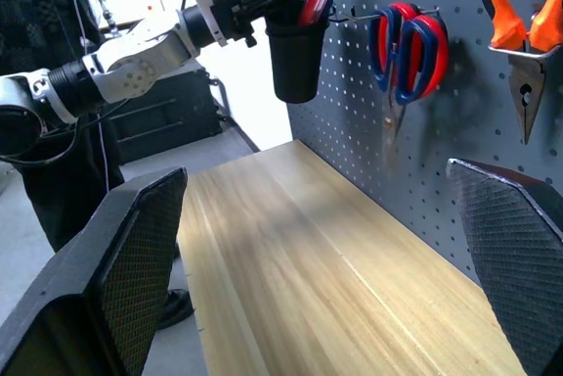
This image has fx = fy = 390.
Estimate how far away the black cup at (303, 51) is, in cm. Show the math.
True size ≈ 5.8 cm
Edge pixels: (271, 51), (321, 51)
Size in the image = 321 - 271 = 50 px
Distance = focal length × true size / size in the image = 390 × 5.8 / 50 = 45.2 cm
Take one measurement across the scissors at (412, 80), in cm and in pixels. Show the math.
True size ≈ 6.3 cm
Edge pixels: (377, 85), (443, 76)
Size in the image = √((443 - 377)² + (85 - 76)²) = 67 px
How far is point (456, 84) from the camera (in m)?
0.337
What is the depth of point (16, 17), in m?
0.792
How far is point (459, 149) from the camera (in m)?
0.370
